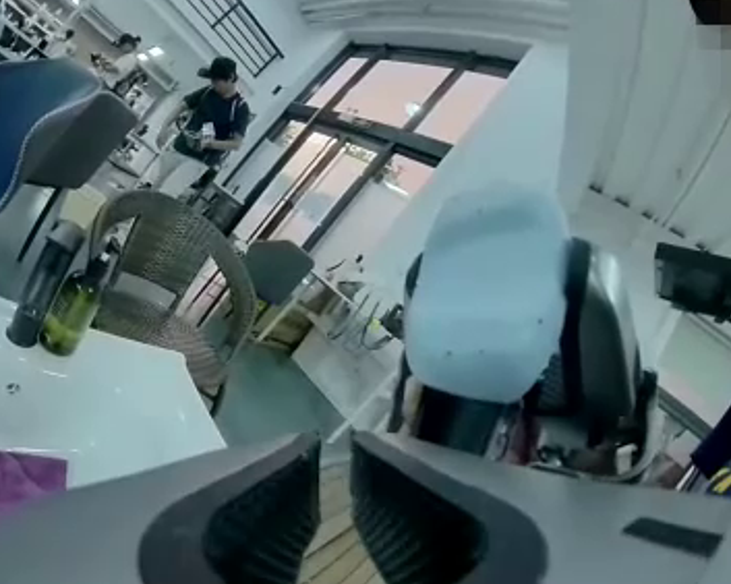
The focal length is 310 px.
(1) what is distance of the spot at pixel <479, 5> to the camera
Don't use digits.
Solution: Two hundred ninety-five centimetres.
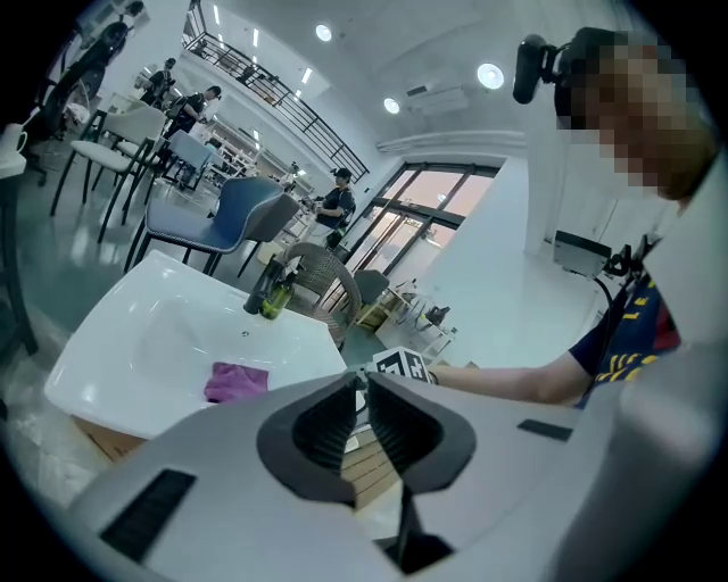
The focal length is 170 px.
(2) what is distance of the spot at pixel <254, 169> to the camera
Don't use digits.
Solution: Three hundred thirty-six centimetres.
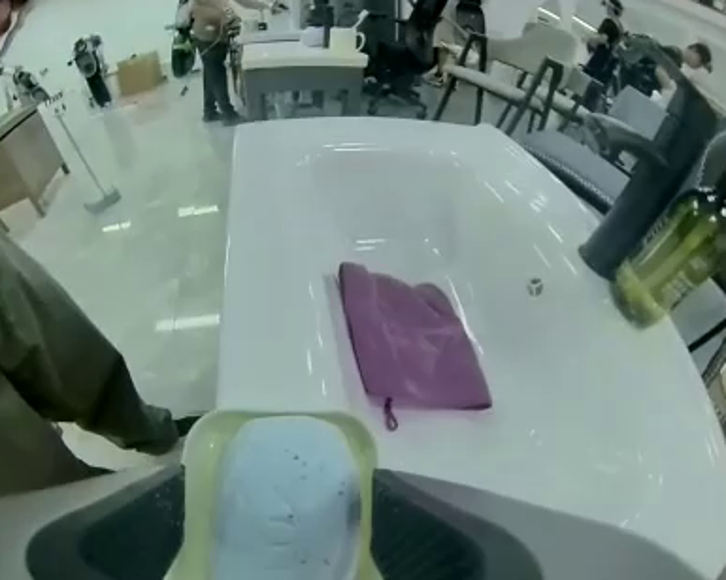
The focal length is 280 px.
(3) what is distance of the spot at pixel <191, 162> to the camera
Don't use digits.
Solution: One hundred seventy-three centimetres.
